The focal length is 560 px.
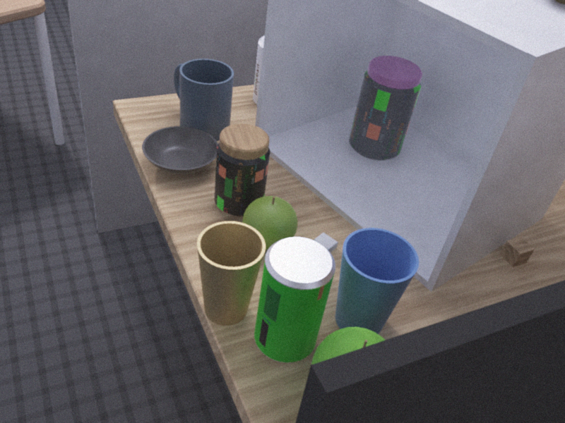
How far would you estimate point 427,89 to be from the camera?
890 millimetres

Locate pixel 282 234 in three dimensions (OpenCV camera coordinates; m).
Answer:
(0.000, 0.027, 0.659)

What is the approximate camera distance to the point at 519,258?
0.715 meters

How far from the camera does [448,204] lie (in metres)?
0.794

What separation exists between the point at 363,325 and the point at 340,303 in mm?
33

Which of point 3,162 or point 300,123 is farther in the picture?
point 3,162

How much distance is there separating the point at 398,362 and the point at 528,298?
12.1 centimetres

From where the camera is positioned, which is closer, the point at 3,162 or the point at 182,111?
the point at 182,111

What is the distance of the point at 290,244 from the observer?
1.738 ft

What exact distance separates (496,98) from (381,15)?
0.220 m

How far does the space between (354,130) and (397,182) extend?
4.16 inches

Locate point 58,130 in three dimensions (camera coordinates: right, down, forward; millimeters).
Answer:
(-708, -258, 1777)

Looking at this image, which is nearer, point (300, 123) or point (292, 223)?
point (292, 223)

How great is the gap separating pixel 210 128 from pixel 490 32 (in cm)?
44.5

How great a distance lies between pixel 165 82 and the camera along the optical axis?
4.350 feet

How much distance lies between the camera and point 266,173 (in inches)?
27.93

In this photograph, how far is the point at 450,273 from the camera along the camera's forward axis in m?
0.681

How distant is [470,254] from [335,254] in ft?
0.537

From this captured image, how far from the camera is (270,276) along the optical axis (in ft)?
1.660

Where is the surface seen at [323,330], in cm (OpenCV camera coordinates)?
(4.5, 13.0, 61.1)

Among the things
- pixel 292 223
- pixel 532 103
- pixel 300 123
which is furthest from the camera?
pixel 300 123

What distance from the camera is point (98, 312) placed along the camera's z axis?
133.7 cm

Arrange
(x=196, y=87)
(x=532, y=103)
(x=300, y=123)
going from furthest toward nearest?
(x=300, y=123), (x=196, y=87), (x=532, y=103)
